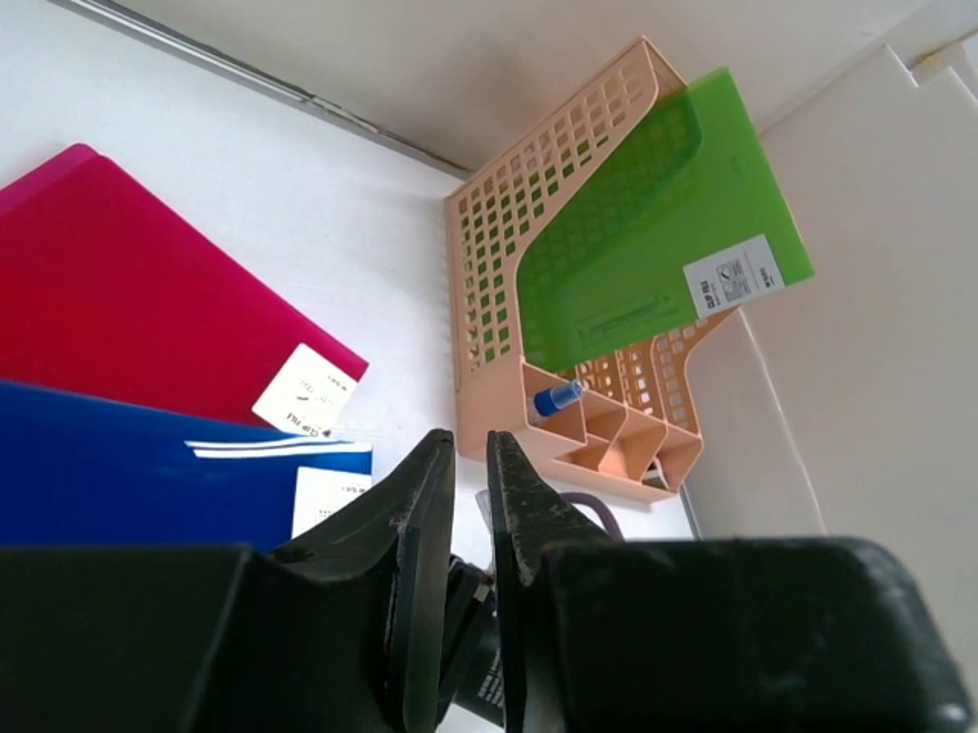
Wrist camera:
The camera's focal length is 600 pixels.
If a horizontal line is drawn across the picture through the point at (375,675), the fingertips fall above it.
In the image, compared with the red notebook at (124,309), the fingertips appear lower.
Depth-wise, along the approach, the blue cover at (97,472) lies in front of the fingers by 82mm.
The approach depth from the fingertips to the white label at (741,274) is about 295mm.
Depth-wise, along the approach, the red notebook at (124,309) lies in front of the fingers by 186mm.
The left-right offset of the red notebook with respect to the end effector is 225mm left.
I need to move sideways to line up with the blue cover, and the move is 211mm left.
